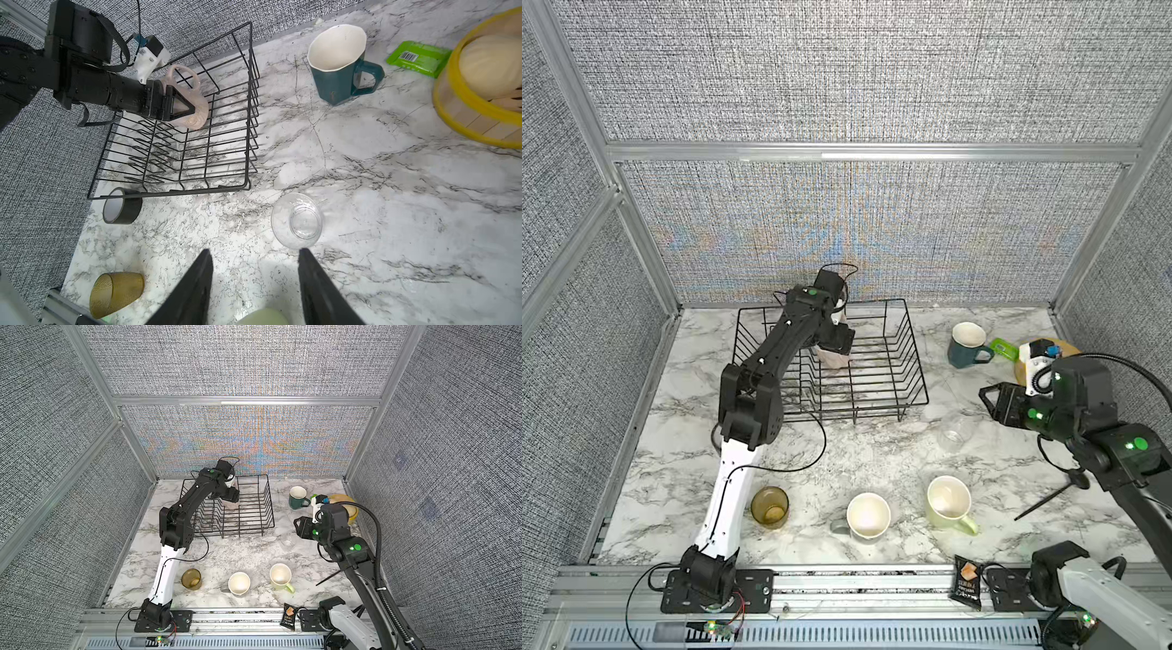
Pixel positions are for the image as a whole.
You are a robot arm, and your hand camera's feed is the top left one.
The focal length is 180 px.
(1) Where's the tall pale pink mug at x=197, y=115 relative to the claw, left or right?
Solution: Left
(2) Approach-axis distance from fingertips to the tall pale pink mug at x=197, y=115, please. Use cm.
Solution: Approximately 35.1 cm
